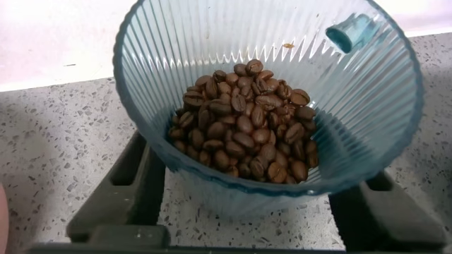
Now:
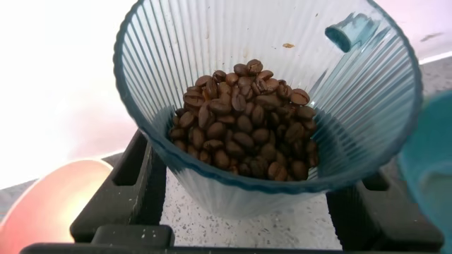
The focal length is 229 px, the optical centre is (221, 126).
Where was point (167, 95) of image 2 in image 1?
moved
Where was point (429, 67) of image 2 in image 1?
[441, 37]
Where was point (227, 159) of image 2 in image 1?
moved
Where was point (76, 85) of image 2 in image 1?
out of view
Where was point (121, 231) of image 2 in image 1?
on the gripper
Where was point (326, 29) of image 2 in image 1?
moved
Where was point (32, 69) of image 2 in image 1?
out of view
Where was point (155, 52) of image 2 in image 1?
moved
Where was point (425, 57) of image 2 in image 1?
[438, 25]
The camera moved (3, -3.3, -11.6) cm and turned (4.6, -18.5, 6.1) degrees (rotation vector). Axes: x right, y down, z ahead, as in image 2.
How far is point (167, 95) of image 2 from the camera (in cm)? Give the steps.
Match in image 1: it moved, so can't triangulate
Estimated depth: about 12.1 cm
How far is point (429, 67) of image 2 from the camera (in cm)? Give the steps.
Match in image 1: (441, 37)
Lens distortion: small
Without the rotation = (441, 37) rotated by (-4.6, 18.5, -6.1) degrees = (621, -20)
Shift in x = 621 - 429 = 192 px
Pixels from centre = 621 - 221 = 400 px
Depth = (focal length * move right - pixels from centre * move ahead) / shift = (229 * 3 - 400 * (-11.6)) / 192 = (687 - (-4640)) / 192 = 5327 / 192 = 27.7 cm
